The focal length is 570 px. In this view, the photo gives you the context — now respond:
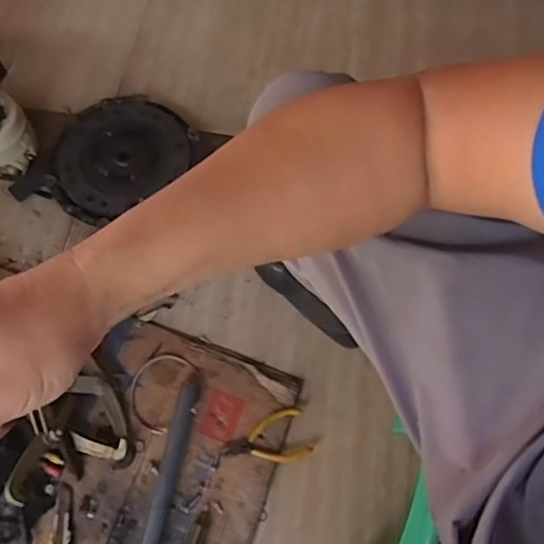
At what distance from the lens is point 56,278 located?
27.3 cm

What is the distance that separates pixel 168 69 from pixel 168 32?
0.335ft

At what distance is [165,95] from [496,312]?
78.3 centimetres

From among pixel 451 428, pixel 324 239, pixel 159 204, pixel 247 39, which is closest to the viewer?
pixel 159 204

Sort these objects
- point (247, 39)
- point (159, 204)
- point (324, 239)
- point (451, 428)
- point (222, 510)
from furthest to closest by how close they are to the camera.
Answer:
point (247, 39) → point (222, 510) → point (451, 428) → point (324, 239) → point (159, 204)

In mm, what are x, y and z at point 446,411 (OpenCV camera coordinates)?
(134, 105, 465)

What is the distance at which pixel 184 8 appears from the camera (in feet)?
3.676

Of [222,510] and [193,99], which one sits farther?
[193,99]

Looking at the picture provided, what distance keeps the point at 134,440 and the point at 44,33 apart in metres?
0.787

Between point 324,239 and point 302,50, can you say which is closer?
point 324,239

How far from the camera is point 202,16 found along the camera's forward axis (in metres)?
1.105

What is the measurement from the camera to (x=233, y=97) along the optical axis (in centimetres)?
101.5

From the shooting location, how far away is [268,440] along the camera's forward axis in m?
0.795

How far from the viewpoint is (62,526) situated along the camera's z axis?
2.484 ft

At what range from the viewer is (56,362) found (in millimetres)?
264

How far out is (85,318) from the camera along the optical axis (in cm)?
27.4

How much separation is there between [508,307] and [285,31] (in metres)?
0.806

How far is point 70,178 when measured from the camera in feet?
2.946

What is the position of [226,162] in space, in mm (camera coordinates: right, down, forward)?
(-26, -62, 313)

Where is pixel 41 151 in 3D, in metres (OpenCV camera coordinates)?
(-0.416, -0.218, 0.978)

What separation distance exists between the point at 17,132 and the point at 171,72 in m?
0.312

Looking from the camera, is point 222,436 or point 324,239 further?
point 222,436

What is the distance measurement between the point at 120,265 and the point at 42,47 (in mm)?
951
